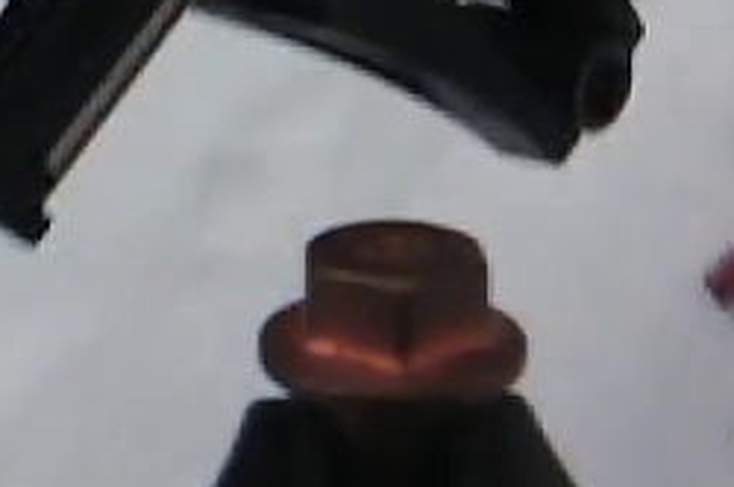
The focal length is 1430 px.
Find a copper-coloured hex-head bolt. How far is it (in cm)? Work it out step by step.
Pixel: (397, 321)
Edge pixels: (280, 312), (500, 312)
Size in the image = 500 - 280 = 220 px
Physical size ≈ 1.7 cm
Distance from the camera = focal length × physical size / size in the image = 1430 × 1.7 / 220 = 11.1 cm
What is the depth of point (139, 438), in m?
0.403
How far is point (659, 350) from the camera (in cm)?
35.7
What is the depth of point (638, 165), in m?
0.379
